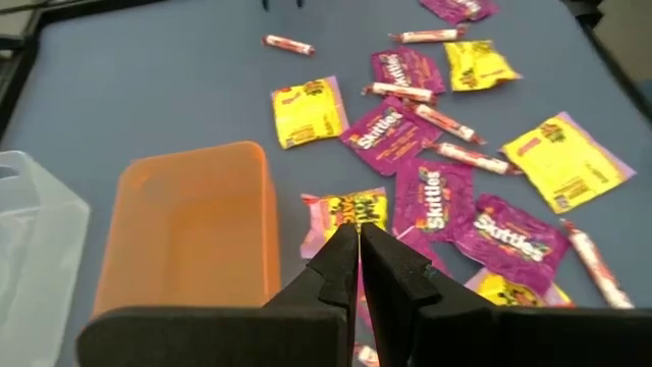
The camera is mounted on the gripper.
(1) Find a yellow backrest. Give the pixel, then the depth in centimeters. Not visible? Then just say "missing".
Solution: missing
